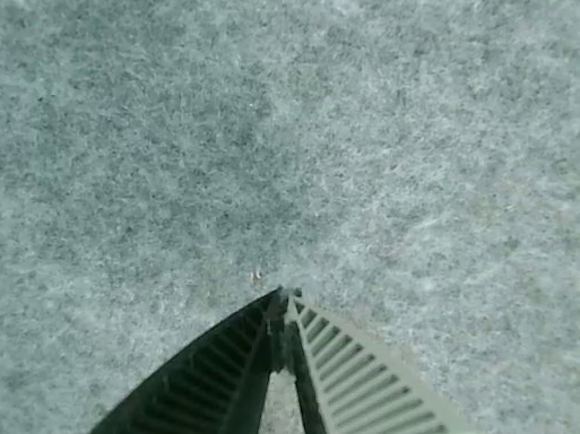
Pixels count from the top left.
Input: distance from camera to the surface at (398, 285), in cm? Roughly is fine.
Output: Estimated at 14 cm.
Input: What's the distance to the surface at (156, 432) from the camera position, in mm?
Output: About 82 mm from the camera.
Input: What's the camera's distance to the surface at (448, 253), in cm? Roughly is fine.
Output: Roughly 14 cm from the viewpoint.
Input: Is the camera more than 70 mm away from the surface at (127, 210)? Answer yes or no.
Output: yes
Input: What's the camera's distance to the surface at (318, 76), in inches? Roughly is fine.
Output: The depth is 6 in.
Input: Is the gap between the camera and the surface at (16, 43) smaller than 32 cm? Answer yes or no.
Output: yes
